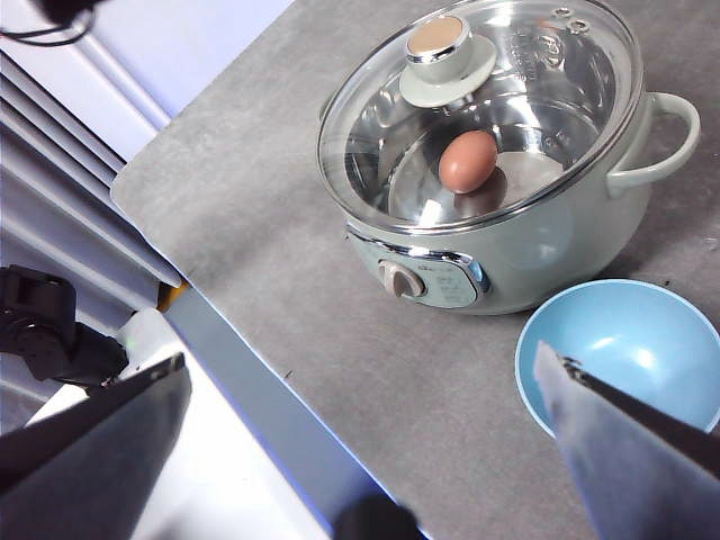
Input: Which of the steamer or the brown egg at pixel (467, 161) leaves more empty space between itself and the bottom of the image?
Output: the brown egg
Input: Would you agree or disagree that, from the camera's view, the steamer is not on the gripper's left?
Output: agree
